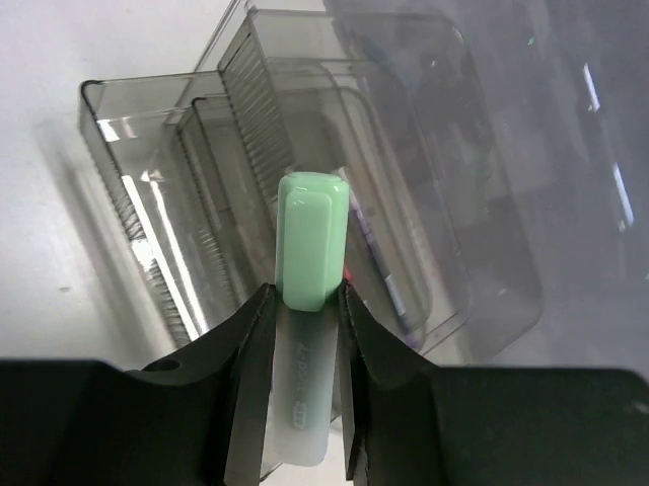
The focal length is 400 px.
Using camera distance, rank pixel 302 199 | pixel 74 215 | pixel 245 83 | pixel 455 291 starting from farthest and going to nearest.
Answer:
pixel 455 291 → pixel 74 215 → pixel 245 83 → pixel 302 199

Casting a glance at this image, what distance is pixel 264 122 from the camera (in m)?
0.227

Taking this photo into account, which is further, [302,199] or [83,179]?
[83,179]

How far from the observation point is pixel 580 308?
0.378m

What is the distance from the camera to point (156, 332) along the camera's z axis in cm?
30.3

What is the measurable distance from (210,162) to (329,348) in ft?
0.756

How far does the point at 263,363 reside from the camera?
4.15 inches

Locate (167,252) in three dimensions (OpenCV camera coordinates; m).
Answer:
(-0.125, 0.003, 0.316)

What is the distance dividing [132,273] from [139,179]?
75mm

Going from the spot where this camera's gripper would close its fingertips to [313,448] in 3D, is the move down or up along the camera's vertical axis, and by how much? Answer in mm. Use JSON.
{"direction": "down", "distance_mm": 59}

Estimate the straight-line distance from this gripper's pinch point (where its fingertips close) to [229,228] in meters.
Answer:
0.214

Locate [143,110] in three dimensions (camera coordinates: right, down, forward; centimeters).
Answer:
(-12.0, -9.1, 26.0)

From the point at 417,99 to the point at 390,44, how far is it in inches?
1.99

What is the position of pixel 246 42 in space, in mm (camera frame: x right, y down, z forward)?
(-42, -112, 213)

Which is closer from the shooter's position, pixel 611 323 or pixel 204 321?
pixel 204 321

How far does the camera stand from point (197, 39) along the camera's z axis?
355 mm

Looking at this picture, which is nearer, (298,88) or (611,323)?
(298,88)

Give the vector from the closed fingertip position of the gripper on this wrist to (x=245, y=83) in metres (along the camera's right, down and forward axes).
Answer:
(-0.039, -0.111, 0.077)

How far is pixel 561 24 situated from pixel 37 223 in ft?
1.350

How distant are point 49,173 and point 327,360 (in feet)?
0.843

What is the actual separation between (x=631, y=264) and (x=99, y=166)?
1.341 feet

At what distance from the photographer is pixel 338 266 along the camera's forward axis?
0.442ft

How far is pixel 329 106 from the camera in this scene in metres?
0.303

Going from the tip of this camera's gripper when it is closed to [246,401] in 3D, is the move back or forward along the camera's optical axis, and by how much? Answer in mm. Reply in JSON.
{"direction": "back", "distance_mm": 65}

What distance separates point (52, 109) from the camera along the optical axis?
0.286 m

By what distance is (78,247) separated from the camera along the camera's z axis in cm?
28.2

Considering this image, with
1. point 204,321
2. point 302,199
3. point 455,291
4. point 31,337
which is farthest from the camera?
point 455,291
